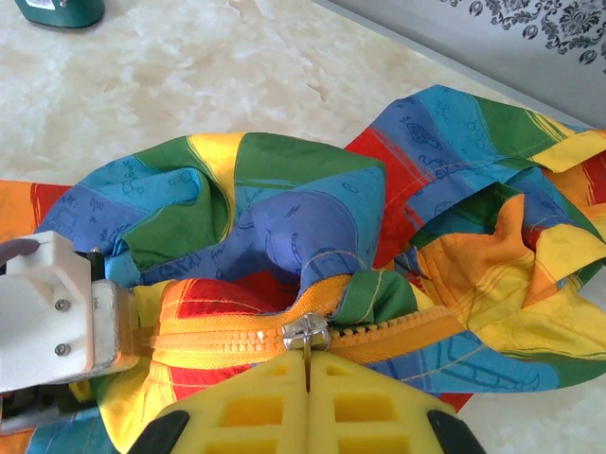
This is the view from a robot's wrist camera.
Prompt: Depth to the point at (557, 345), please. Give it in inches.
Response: Approximately 9.0 inches

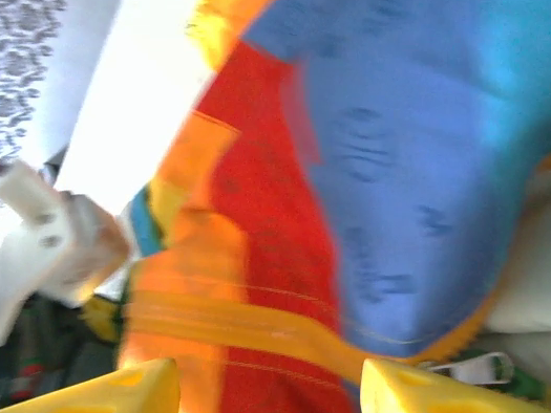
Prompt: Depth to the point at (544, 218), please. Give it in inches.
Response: Approximately 4.9 inches

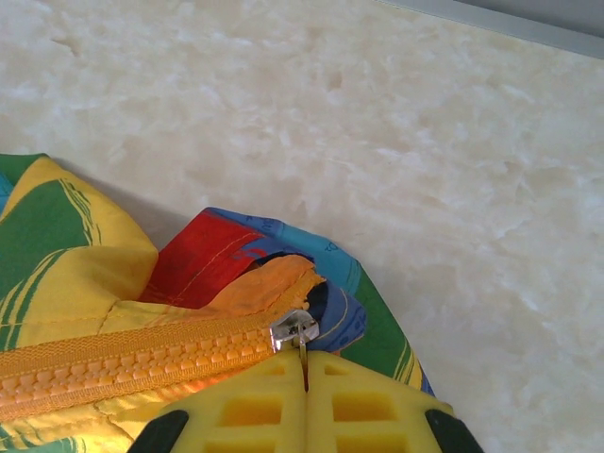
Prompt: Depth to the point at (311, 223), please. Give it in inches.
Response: Approximately 11.2 inches

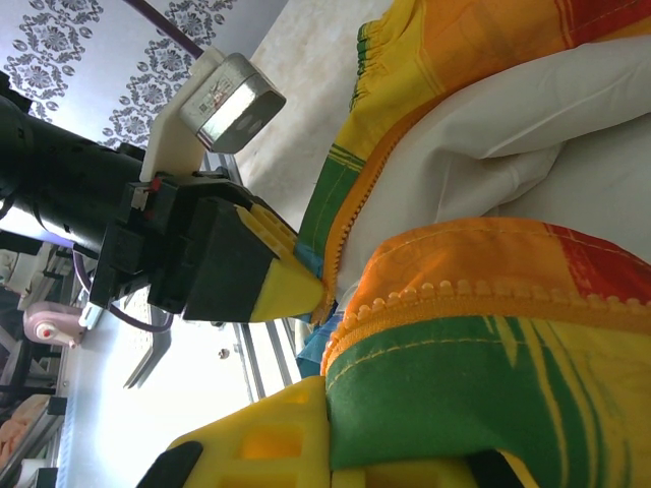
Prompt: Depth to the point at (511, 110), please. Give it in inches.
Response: Approximately 6.3 inches

